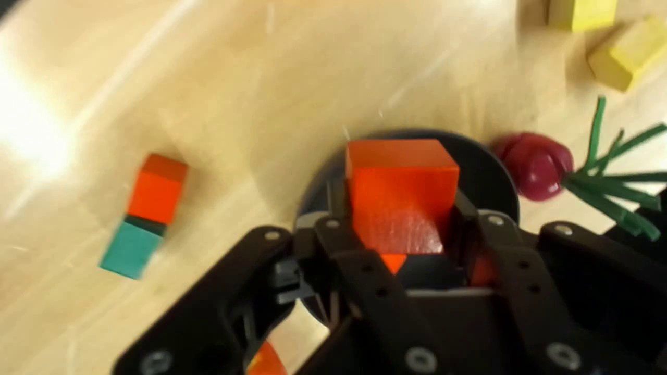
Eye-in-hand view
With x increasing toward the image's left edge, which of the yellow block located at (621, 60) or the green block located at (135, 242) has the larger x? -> The green block.
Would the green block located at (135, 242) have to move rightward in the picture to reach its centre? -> Yes.
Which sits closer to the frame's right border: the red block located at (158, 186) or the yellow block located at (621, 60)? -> The yellow block.
